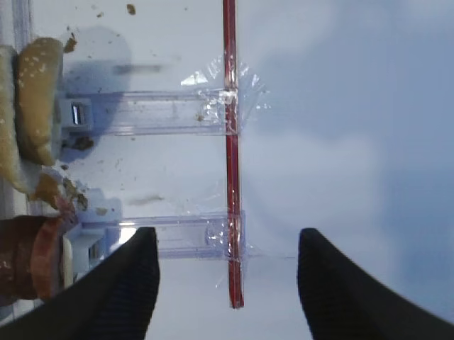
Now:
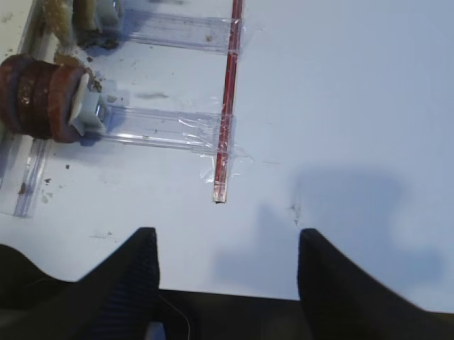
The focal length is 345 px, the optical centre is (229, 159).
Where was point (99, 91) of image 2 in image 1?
[85, 206]
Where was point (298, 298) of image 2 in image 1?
on the gripper
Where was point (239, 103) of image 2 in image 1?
[246, 195]
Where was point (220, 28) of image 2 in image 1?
[212, 101]
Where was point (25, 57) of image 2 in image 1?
out of view
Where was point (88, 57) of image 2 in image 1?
[61, 164]
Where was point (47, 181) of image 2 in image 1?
hidden
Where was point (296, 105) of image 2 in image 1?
[311, 189]
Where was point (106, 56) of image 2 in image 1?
[82, 159]
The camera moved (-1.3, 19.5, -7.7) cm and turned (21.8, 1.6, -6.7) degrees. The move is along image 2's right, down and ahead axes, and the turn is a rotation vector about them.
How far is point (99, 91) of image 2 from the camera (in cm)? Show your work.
In image 1: (85, 206)
Lens distortion: small
With the camera's turn undone = (85, 206) rotated by (-21.8, -1.6, 6.7) degrees = (40, 334)
Shift in y = 334 - 91 = 243 px
Pixels from centre = 334 - 159 = 175 px
Depth = (focal length · move down - pixels from centre · move ahead) / shift = (345 · 19.5 - 175 · (-7.7)) / 243 = (6727.5 - (-1347.5)) / 243 = 8075 / 243 = 33.2 cm
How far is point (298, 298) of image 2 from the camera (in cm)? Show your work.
In image 1: it moves with the camera, so can't triangulate
Estimated depth ≈ 9.3 cm
